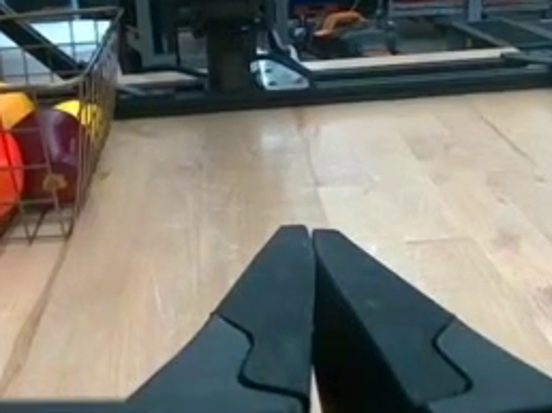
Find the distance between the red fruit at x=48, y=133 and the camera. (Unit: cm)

Maybe 53.8 cm.

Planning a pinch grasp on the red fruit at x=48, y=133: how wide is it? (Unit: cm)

Somewhere near 4.3 cm.

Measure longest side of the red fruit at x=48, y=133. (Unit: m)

Somewhere around 0.072 m.

